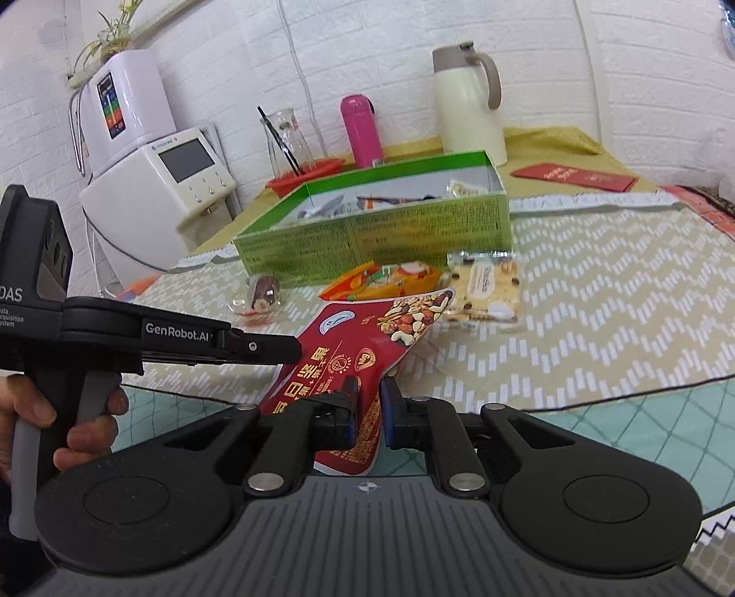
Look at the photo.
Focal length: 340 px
Which has the larger depth value, the spot at (254, 194) or the spot at (470, 33)?
spot at (254, 194)

How much is the distance from the spot at (389, 128) to the spot at (143, 332) in mm? Leave out the unit.
744

How far does the camera sit from the spot at (496, 265) in mm? Leave out the unit.
270

